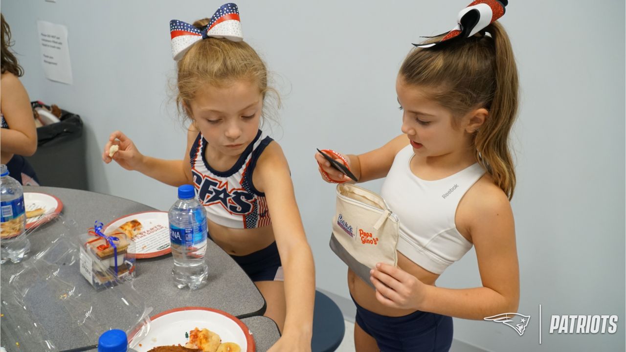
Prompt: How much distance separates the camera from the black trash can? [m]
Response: 2.81 meters.

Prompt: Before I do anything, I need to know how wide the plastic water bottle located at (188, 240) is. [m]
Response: 0.07 meters.

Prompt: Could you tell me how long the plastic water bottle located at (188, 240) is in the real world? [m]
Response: 0.21 meters.

